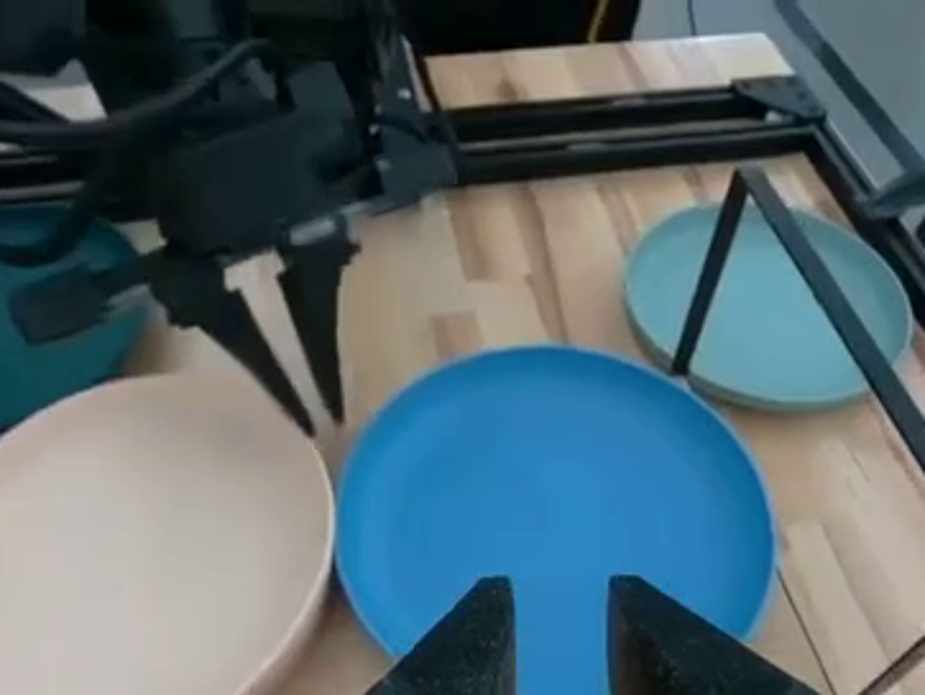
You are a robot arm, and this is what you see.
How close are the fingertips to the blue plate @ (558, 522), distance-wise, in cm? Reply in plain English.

27.9 centimetres from the fingertips.

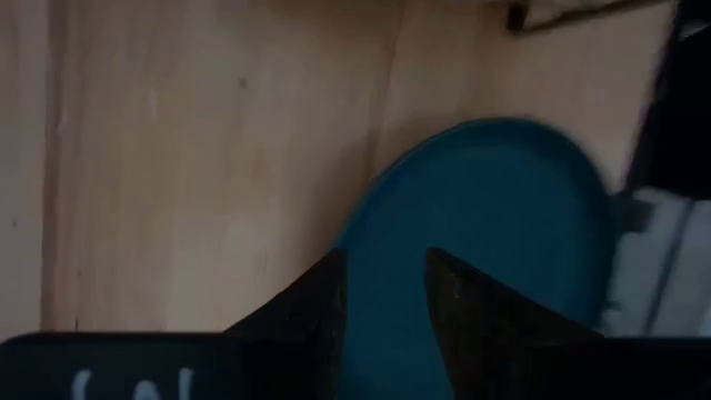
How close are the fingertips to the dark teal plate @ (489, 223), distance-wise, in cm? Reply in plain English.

12.8 centimetres from the fingertips.

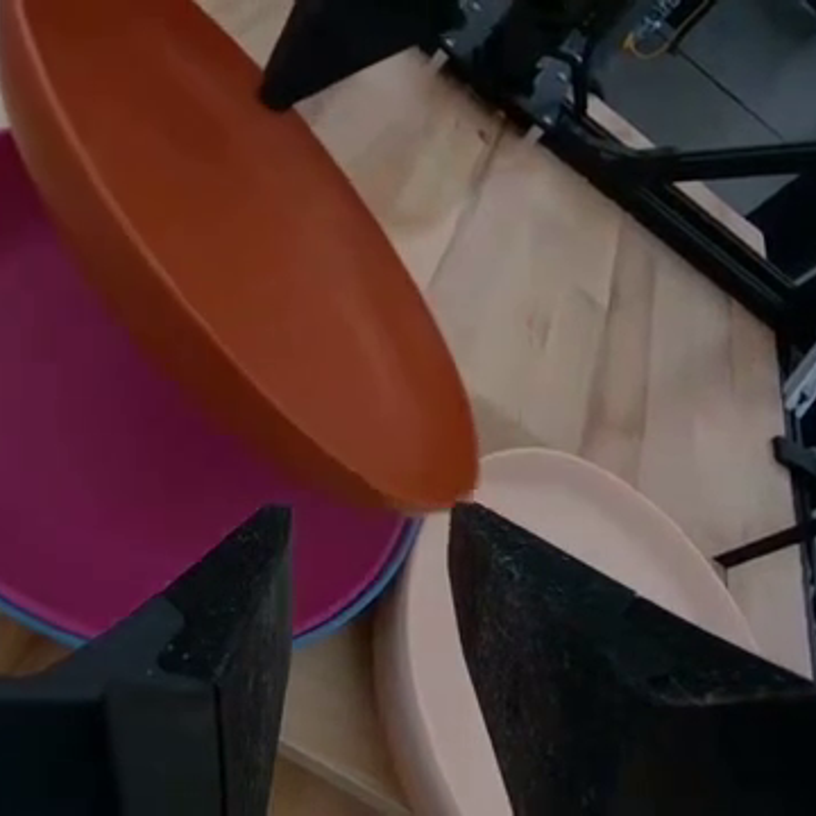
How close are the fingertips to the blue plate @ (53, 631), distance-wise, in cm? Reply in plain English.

11.6 centimetres from the fingertips.

